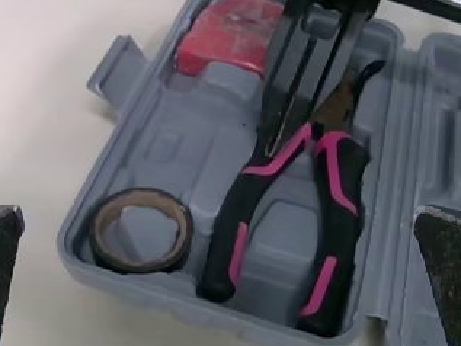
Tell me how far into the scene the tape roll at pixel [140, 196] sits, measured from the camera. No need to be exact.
24 cm
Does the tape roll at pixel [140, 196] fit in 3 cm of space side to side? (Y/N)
N
